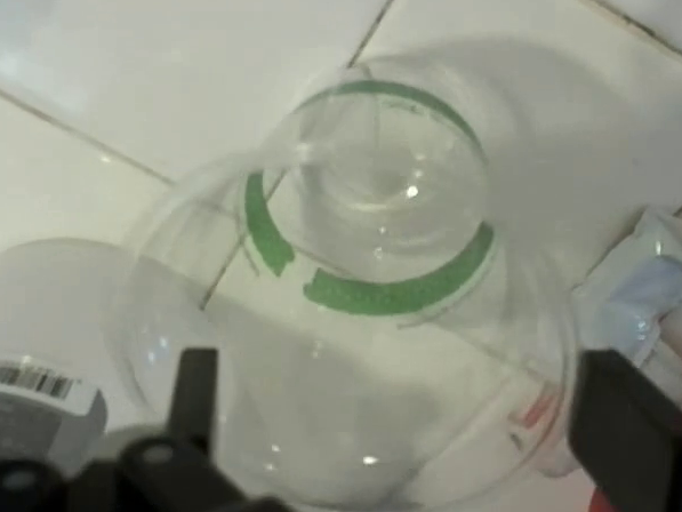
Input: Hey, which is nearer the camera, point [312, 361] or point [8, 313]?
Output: point [8, 313]
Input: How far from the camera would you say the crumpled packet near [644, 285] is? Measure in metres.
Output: 0.277
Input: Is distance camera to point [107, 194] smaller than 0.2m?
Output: No
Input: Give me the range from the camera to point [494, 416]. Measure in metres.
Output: 0.320
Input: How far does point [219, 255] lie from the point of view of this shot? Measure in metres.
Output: 0.291
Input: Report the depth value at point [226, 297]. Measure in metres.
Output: 0.300
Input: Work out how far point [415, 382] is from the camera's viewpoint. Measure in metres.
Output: 0.314
